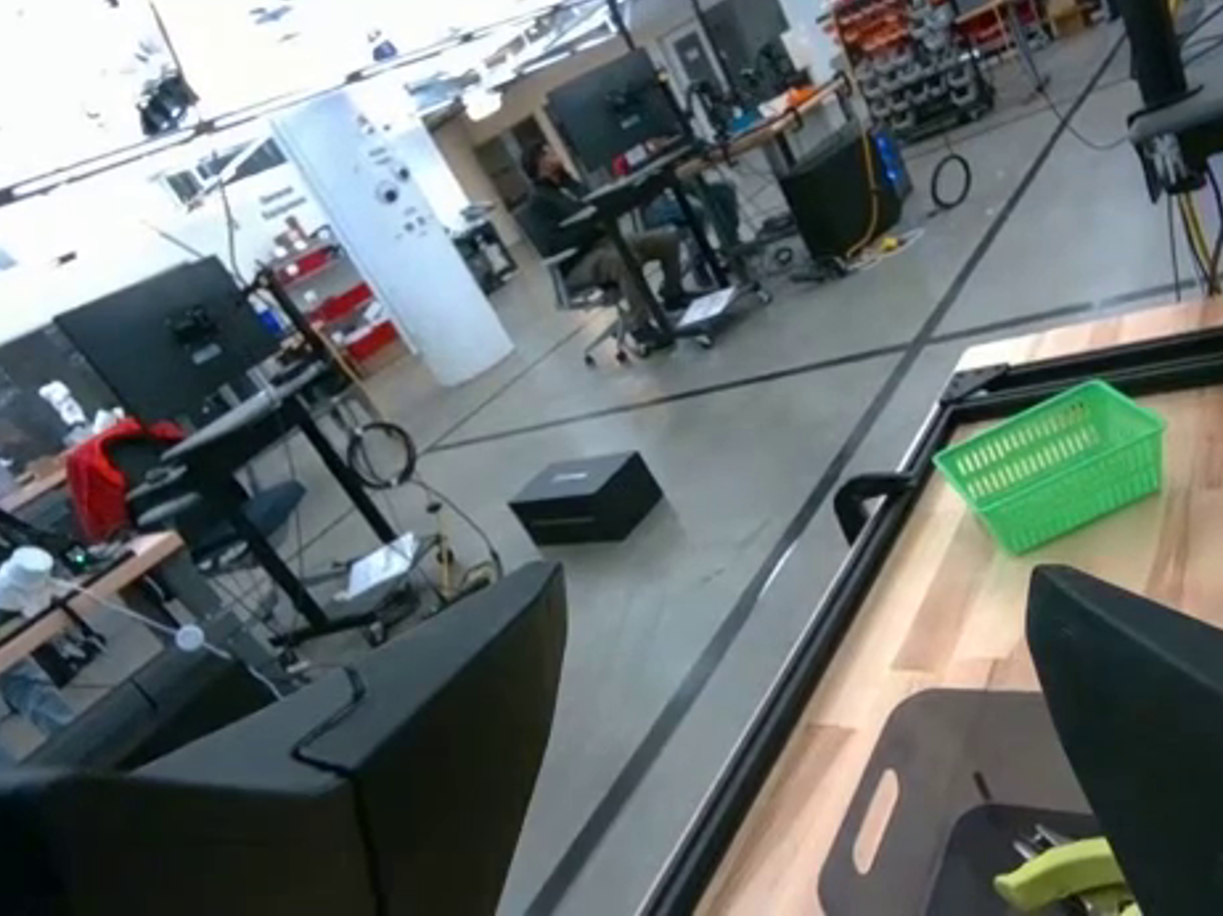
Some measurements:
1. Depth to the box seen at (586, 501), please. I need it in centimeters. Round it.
Approximately 295 cm
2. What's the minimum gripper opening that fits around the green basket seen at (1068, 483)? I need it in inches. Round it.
Approximately 6 in
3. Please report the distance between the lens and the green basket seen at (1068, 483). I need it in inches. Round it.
Approximately 24 in
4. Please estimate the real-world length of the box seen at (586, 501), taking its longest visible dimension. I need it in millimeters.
Approximately 555 mm
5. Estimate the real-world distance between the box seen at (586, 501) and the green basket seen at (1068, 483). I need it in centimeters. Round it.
Approximately 245 cm
